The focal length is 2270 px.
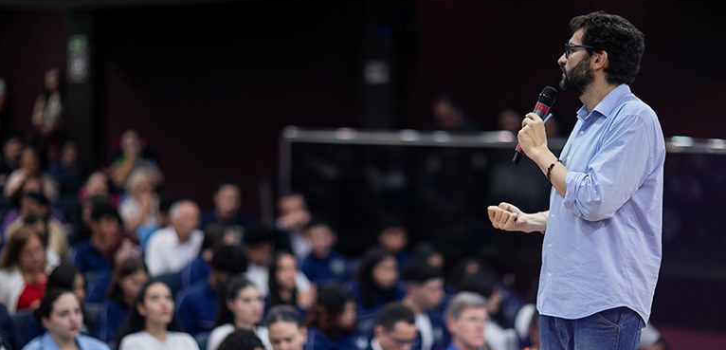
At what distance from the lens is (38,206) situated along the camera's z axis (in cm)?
1461

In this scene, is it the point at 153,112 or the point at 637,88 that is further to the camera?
the point at 153,112

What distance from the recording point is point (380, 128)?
1944cm

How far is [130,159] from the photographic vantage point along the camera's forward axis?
20.4 meters

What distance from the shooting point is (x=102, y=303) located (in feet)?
39.2

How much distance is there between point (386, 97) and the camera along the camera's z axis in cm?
1933

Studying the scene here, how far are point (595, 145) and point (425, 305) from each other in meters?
7.83

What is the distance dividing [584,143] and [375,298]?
8.46 metres

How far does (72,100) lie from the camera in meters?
24.7

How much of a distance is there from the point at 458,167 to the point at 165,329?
235 inches

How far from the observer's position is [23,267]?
11838mm

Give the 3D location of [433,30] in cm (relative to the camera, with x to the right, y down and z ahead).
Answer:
(58, -118, 1855)

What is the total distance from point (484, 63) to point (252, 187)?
5.13 meters

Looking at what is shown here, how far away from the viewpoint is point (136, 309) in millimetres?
9876

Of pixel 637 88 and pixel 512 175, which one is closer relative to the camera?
pixel 637 88

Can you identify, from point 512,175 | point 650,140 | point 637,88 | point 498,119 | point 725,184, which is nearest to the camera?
point 650,140

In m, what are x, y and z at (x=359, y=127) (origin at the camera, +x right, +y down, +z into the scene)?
(-0.03, -0.42, 20.09)

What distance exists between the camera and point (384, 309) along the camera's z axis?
10.4 m

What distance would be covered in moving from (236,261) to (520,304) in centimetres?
229

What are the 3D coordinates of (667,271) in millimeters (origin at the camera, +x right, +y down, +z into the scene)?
(1501, 476, 11184)

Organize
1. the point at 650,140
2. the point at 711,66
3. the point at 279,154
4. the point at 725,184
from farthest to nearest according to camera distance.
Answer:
the point at 279,154 → the point at 725,184 → the point at 711,66 → the point at 650,140

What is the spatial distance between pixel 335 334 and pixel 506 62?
566 centimetres

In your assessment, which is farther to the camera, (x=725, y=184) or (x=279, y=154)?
(x=279, y=154)
